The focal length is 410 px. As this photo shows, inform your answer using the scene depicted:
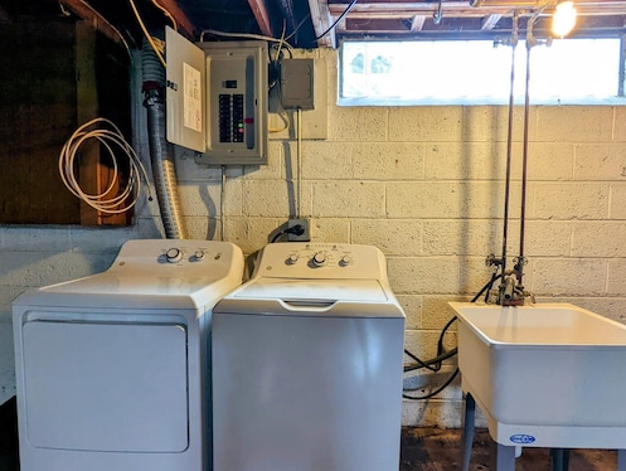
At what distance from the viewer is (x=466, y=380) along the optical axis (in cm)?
148

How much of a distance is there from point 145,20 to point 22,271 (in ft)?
4.38

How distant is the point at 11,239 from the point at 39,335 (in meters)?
1.08

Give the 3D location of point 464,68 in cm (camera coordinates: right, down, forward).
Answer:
(75, -82, 203)

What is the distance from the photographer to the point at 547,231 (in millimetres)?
1884

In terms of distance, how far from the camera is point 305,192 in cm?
201

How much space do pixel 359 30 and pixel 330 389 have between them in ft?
5.35

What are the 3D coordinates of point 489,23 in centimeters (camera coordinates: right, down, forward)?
(79, -94, 184)

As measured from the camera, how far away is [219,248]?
180cm

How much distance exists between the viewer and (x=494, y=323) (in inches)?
61.0

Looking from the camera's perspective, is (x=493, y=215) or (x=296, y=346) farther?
(x=493, y=215)

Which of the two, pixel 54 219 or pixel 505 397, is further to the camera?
pixel 54 219

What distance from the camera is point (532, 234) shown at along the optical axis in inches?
74.5

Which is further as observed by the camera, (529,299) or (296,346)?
(529,299)

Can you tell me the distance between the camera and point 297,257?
1781 mm

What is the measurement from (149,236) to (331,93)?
112 centimetres

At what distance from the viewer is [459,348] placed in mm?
1571

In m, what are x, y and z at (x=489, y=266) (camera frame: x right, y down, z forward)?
(0.84, 0.15, 1.91)

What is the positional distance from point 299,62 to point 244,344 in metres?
1.31

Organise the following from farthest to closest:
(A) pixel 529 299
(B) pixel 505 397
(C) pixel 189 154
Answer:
(C) pixel 189 154, (A) pixel 529 299, (B) pixel 505 397

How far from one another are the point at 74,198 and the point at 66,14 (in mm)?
757

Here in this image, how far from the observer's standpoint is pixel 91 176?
1849 mm

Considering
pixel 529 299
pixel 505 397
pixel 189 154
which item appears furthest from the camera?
pixel 189 154
